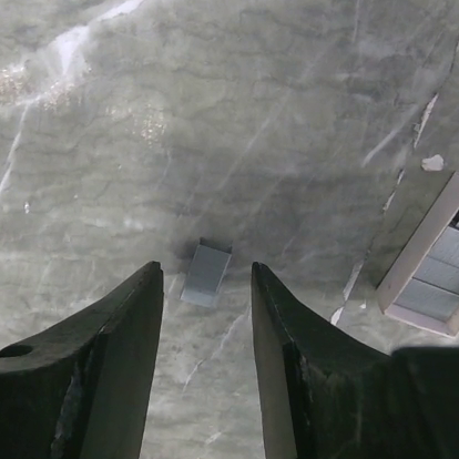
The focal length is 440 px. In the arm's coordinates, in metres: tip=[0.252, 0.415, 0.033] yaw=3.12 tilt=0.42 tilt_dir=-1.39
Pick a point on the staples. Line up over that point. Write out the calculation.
Staples: at (206, 276)
Where the gripper would land: (210, 249)
Error right in the image ~ -0.002 m
Error up in the image ~ -0.012 m
Image right, in the arm's axes = (cos(yaw), sin(yaw)) = (cos(3.12), sin(3.12)) = (-1.000, 0.022)
Image up, in the arm's axes = (-sin(yaw), cos(yaw)) = (-0.022, -1.000)
Move = error right * image right + error up * image up = -0.002 * (-1.000, 0.022) + (-0.012) * (-0.022, -1.000) = (0.002, 0.012) m
Goal = tip + move = (0.252, 0.415) + (0.002, 0.012) = (0.254, 0.427) m
Length of the move = sqrt(0.002**2 + 0.012**2) = 0.012 m
Lined up before moving (within 0.02 m)? 0.012 < 0.02, so yes
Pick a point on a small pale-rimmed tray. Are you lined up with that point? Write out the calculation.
Small pale-rimmed tray: at (417, 254)
Where the gripper would land: (210, 249)
Error right in the image ~ 0.072 m
Error up in the image ~ 0.005 m
Image right, in the arm's axes = (cos(yaw), sin(yaw)) = (cos(3.12), sin(3.12)) = (-1.000, 0.022)
Image up, in the arm's axes = (-sin(yaw), cos(yaw)) = (-0.022, -1.000)
Move = error right * image right + error up * image up = 0.072 * (-1.000, 0.022) + 0.005 * (-0.022, -1.000) = (-0.072, -0.003) m
Goal = tip + move = (0.252, 0.415) + (-0.072, -0.003) = (0.180, 0.412) m
Length of the move = sqrt((-0.072)**2 + (-0.003)**2) = 0.072 m
Lined up (within 0.02 m)? 0.072 >= 0.02, so no
